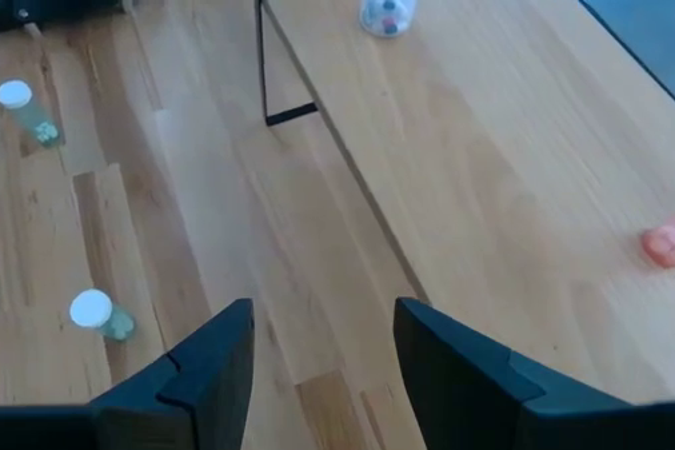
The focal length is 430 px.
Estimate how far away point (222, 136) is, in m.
0.425
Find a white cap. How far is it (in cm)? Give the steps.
Pixel: (90, 311)
Endpoints: (77, 296), (104, 322)
Size in the image = √((104 - 77)² + (322 - 296)²) = 37 px
True size ≈ 2.7 cm
Depth = focal length · true size / size in the image = 430 · 2.7 / 37 = 31.4 cm
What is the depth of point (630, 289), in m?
0.210
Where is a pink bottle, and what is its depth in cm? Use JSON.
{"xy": [674, 242], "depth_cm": 20.6}
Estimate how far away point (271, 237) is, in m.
0.384
